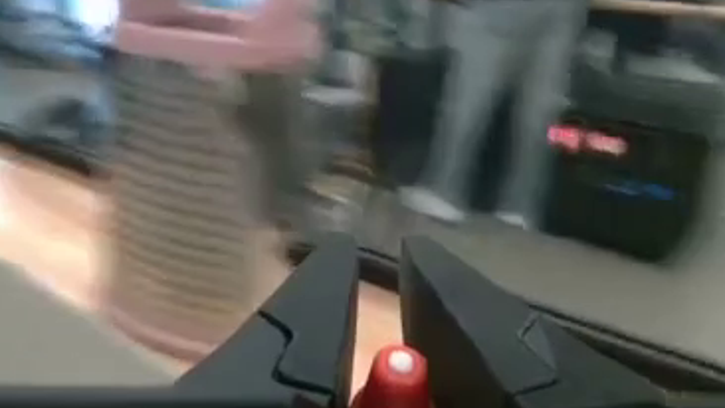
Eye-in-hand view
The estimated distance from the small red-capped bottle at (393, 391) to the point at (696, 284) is 90.6in.
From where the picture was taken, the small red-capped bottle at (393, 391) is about 3.2in away.
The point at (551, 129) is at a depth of 89.4in.
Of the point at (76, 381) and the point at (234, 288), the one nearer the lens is the point at (76, 381).
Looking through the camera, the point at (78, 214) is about 23.1in away.
